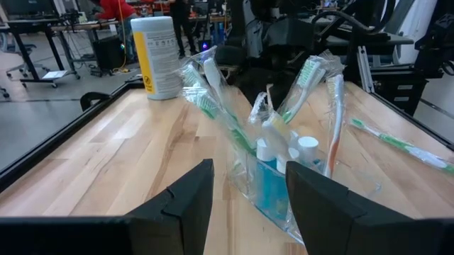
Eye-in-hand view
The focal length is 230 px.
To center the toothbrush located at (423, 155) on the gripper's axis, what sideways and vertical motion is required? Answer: right by 30.5 centimetres; down by 11.0 centimetres
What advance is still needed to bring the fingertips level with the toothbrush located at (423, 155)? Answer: 23.9 centimetres
